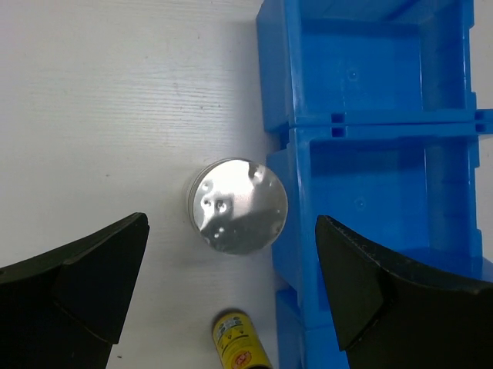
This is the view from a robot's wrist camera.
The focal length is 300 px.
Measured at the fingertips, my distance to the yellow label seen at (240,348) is 6 in.
